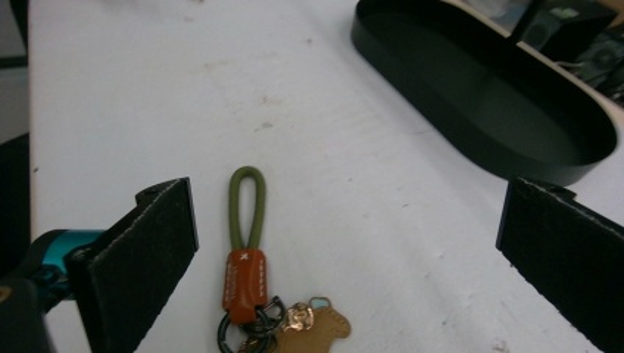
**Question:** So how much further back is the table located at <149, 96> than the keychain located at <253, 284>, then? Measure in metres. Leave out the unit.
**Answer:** 0.099

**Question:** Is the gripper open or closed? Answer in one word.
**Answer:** Open

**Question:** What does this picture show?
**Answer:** A keychain with a green cord loop, a brown leather piece and an animal-shaped charm lies on a scuffed white table between two black gripper fingers, with a dark oval tray behind it.

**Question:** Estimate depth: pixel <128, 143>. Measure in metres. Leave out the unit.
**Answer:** 0.235

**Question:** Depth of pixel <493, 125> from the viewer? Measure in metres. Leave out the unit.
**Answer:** 0.301

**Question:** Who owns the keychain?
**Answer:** I can't tell from the photo who owns it.

